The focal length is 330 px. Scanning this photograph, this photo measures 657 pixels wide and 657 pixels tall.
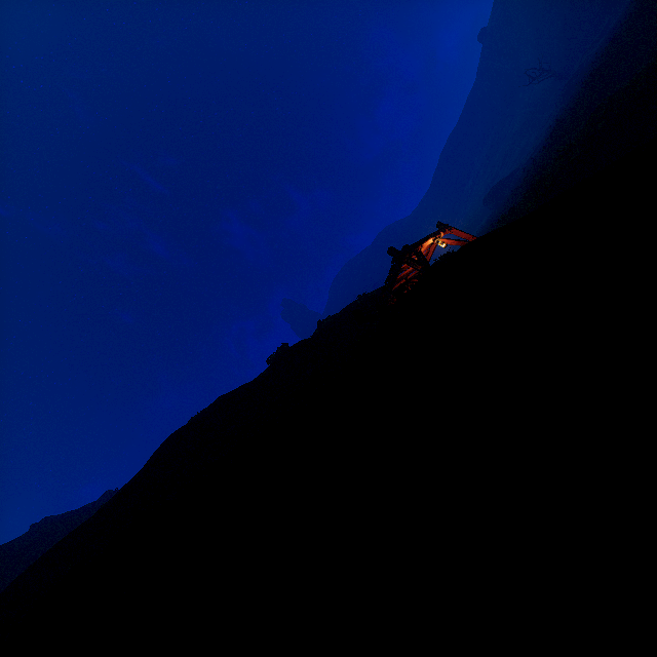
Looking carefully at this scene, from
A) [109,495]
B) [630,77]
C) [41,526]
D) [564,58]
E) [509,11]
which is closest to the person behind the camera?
[630,77]

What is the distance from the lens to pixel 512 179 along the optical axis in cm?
5175

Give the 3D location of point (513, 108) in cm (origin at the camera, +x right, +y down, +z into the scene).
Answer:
(4097, -4868, 7262)

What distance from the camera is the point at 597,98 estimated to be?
21.0 m

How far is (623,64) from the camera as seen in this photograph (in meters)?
20.4

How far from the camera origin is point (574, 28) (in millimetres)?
46312

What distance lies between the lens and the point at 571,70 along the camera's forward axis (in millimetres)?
49031

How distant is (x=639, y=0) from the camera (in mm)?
24719

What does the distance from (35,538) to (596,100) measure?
1989 inches

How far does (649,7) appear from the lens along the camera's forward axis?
67.2 feet

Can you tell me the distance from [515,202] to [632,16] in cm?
1307

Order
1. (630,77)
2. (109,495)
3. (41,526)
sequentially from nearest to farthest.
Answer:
(630,77) → (41,526) → (109,495)

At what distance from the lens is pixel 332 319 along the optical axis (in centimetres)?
1775

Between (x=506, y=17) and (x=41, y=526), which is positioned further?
(x=506, y=17)

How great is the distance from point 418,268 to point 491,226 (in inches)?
1219

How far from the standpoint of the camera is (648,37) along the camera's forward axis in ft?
64.2

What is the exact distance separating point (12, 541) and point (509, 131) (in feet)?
321

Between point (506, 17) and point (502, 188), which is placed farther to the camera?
point (506, 17)

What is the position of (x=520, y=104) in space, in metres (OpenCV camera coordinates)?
(39.81, -46.39, 67.94)

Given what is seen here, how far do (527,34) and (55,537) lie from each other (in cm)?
9727

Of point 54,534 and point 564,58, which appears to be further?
point 564,58

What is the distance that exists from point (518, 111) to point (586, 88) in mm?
53656

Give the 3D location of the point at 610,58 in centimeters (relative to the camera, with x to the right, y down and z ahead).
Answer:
(1921, -1844, 2239)
